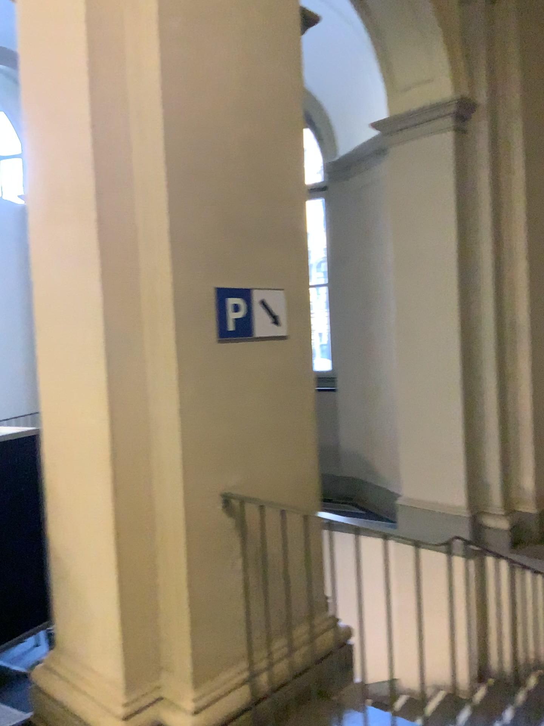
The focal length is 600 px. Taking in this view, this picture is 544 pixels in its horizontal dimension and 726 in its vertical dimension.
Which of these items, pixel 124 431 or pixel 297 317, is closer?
pixel 124 431

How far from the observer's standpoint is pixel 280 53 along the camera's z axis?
2.74m

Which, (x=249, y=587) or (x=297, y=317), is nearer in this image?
(x=249, y=587)

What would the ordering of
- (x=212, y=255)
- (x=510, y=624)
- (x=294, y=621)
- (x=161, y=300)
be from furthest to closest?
1. (x=510, y=624)
2. (x=294, y=621)
3. (x=212, y=255)
4. (x=161, y=300)

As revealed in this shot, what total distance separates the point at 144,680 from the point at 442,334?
311 centimetres

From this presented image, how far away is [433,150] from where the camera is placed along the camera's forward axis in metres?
4.38

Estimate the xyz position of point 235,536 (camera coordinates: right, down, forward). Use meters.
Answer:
(-0.15, 0.75, 2.49)

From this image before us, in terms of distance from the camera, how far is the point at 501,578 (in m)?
4.30

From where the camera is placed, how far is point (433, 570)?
14.8 feet

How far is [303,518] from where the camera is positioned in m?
2.83

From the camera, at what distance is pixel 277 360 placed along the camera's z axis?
2.73 m

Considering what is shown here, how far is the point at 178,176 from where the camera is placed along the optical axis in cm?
229

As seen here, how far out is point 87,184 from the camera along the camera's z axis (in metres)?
2.22

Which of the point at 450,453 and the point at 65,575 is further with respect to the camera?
the point at 450,453

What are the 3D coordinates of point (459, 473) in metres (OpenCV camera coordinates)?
(1.41, 0.89, 4.52)

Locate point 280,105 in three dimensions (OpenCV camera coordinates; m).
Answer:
(0.04, -1.14, 2.74)

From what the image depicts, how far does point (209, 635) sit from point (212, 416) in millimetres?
866

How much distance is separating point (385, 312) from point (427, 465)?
4.06ft

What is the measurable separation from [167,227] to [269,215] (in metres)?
0.59

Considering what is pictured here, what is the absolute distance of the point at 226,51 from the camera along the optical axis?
8.22ft

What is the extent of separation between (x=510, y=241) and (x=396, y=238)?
819 millimetres

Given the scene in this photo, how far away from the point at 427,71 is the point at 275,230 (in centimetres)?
247

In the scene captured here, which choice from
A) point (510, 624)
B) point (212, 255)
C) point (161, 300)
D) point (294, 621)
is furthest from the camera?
point (510, 624)
